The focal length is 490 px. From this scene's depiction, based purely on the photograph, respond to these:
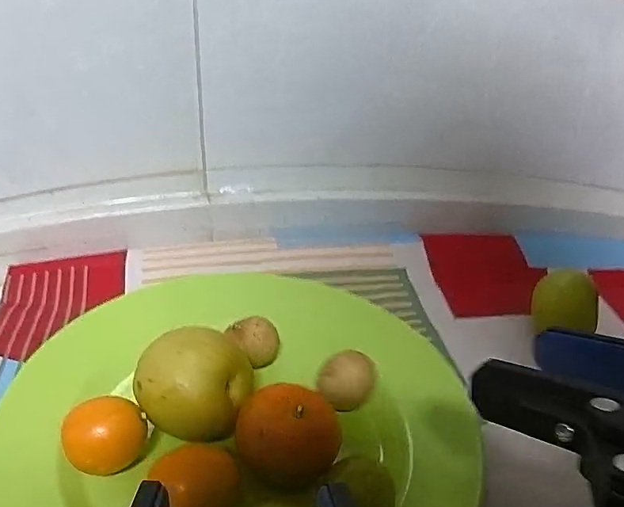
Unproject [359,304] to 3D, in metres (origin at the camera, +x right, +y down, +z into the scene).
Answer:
(0.027, 0.028, 0.271)

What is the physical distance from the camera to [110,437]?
0.547ft

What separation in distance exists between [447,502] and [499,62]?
0.31 m

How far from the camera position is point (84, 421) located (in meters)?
0.17

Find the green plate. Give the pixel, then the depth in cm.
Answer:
(439, 387), 22.2 cm

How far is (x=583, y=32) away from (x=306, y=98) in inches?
9.54

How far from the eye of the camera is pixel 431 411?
0.21 meters

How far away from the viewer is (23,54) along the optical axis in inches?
10.10

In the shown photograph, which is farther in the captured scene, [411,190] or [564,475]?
[411,190]

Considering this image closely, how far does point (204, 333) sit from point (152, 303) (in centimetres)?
8.1

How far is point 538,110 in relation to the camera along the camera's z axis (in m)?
0.36

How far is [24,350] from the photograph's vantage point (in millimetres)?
231

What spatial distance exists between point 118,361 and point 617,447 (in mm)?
220

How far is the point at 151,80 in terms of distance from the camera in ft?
0.95

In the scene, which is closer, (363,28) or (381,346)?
(381,346)

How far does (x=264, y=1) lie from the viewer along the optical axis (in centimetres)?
28.2

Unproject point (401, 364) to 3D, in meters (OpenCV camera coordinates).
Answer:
(0.045, 0.054, 0.237)
